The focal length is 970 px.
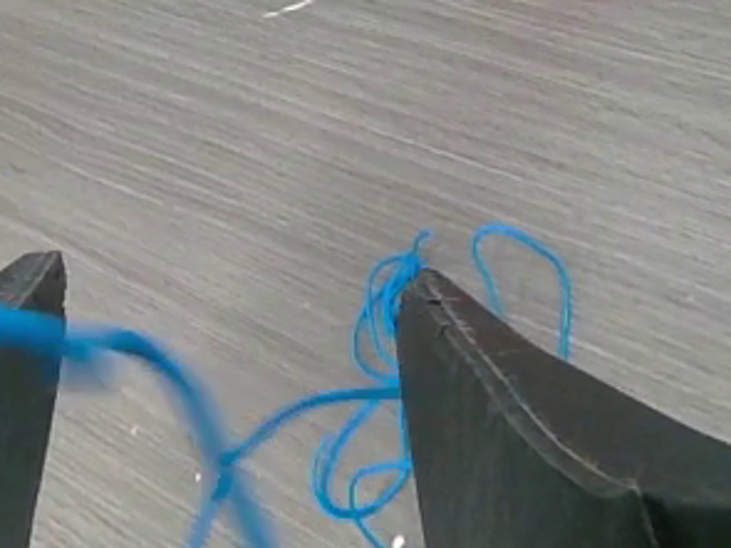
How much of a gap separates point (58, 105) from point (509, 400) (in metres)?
0.408

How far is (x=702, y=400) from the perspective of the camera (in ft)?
1.130

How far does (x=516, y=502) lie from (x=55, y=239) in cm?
37.5

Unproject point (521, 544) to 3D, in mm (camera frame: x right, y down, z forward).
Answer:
(13, 23, 88)

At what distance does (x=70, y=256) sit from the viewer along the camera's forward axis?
425 mm

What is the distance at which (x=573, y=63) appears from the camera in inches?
15.69

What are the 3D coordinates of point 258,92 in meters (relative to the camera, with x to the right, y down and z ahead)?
(-0.048, -0.082, 0.430)

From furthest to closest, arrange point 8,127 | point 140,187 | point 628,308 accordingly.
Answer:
1. point 8,127
2. point 140,187
3. point 628,308

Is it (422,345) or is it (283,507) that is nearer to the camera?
(422,345)

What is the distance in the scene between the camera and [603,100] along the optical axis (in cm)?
39.0

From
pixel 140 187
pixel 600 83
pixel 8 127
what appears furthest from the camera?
pixel 8 127

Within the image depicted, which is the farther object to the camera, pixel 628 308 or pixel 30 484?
pixel 628 308

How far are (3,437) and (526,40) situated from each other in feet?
1.101

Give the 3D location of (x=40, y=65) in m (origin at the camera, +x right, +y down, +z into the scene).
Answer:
(-0.164, -0.105, 0.469)

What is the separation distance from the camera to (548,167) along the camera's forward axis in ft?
1.263

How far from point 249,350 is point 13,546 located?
271mm

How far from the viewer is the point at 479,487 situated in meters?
0.102

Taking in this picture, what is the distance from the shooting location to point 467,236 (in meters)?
0.384

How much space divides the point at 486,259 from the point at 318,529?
0.117 meters

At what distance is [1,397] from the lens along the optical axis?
109 millimetres

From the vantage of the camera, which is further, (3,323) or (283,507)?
(283,507)

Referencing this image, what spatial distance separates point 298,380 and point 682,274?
0.145 metres

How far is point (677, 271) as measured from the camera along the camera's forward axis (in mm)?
360
